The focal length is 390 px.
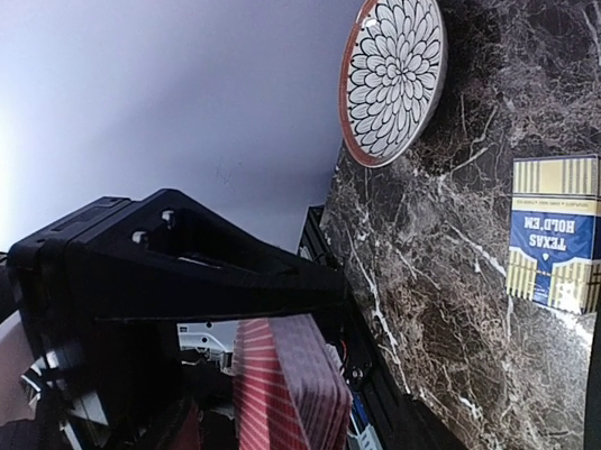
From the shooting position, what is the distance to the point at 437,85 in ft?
0.923

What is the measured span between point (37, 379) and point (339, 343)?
42.7 cm

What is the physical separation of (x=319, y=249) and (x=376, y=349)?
0.219 meters

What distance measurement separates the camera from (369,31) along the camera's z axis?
41.1cm

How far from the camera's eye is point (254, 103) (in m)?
0.526

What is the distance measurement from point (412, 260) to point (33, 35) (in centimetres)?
54.2

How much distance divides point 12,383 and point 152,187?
1.628ft

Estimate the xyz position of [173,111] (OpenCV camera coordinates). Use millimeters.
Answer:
(-176, -158, 500)

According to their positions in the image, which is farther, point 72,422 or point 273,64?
point 273,64

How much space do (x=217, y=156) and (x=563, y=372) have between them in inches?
19.89

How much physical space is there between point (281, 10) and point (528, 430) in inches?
20.82

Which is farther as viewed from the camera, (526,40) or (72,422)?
(526,40)

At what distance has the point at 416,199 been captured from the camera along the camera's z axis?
369mm

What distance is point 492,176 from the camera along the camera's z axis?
0.888ft

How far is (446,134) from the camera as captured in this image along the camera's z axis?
323 millimetres

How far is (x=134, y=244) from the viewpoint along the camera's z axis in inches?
3.94

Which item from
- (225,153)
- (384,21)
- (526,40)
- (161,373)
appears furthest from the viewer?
(225,153)

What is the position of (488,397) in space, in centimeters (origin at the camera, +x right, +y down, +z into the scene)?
(14.7, 13.5, 25.6)

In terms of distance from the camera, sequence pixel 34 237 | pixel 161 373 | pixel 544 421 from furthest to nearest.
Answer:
1. pixel 544 421
2. pixel 161 373
3. pixel 34 237

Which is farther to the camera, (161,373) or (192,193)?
(192,193)

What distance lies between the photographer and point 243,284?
10.4cm

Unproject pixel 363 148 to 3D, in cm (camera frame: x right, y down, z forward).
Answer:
(7.0, -8.4, 41.6)

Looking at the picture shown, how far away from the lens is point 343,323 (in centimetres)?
49.2
